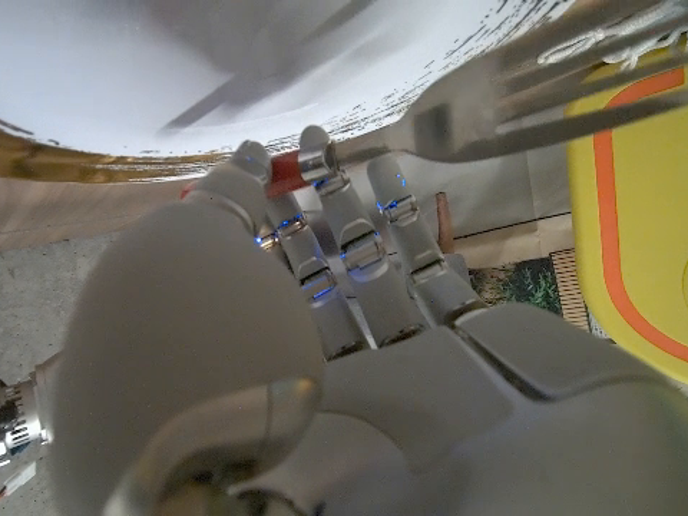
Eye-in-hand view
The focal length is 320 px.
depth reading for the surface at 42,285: 555mm
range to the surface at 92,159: 180mm
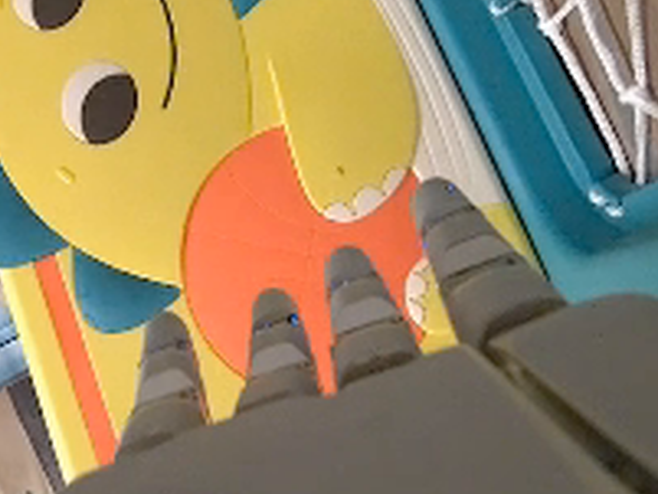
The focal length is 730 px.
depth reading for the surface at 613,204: 323mm
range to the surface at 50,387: 347mm
